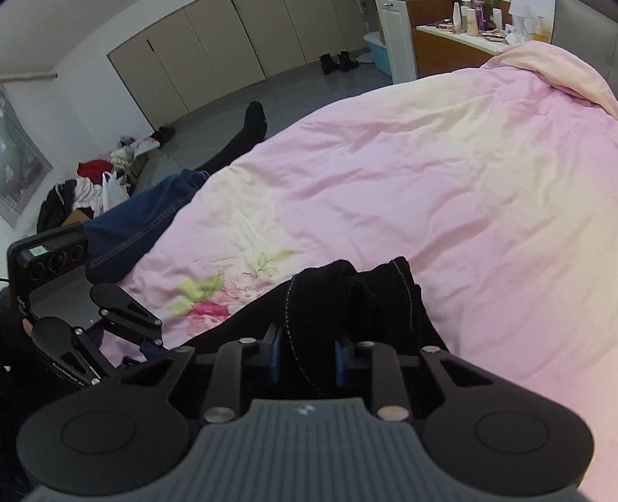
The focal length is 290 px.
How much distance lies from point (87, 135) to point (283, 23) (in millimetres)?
2313

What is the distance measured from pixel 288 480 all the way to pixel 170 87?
3.23 metres

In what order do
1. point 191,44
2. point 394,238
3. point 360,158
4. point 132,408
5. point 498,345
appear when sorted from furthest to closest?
point 191,44 → point 360,158 → point 394,238 → point 498,345 → point 132,408

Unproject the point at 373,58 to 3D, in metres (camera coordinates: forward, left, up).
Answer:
(2.108, -0.554, 1.668)

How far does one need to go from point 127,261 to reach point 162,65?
275.9cm

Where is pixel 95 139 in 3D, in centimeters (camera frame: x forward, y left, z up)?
(242.7, 232.4, 123.3)

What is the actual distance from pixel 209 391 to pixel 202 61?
3098 mm

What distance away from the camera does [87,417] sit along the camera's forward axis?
0.140ft

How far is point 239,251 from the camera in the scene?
0.42 m

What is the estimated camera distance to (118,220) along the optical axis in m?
0.47

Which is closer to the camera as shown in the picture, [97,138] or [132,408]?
[132,408]

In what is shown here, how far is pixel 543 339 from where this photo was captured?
238mm

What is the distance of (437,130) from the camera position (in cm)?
46.9

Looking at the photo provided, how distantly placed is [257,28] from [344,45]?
879 mm

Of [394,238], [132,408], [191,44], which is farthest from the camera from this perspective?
[191,44]

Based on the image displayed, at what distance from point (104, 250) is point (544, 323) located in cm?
67.5

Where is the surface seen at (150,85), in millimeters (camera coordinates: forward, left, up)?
(2314, 1596, 1679)

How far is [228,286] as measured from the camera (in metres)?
0.39

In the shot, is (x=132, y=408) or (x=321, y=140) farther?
(x=321, y=140)

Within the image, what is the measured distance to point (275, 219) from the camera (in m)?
0.44

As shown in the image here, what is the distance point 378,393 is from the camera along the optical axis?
0.207 ft

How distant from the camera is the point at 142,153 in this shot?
242.5 centimetres

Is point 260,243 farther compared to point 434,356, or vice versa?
point 260,243
